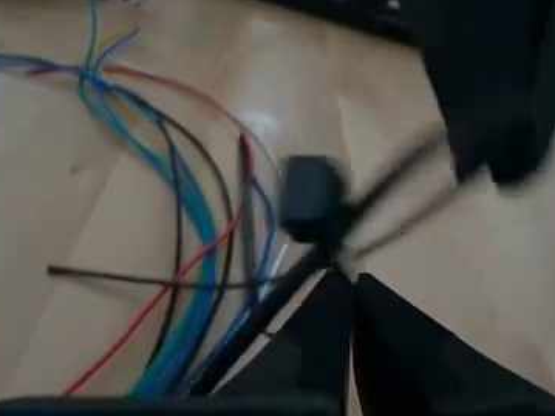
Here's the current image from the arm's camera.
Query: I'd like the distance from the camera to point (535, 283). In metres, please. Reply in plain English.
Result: Point (535, 283) appears at a camera distance of 0.274 m.
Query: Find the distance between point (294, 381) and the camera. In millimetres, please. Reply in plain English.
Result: The distance between the lens and point (294, 381) is 61 mm.
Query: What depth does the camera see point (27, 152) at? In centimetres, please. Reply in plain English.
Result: The z-distance from the camera to point (27, 152) is 24.1 cm.
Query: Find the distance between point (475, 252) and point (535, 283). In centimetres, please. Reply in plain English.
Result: Point (475, 252) and point (535, 283) are 3.7 cm apart.
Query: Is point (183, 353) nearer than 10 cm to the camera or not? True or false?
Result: false
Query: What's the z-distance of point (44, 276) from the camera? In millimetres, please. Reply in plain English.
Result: The camera sees point (44, 276) at a depth of 190 mm.
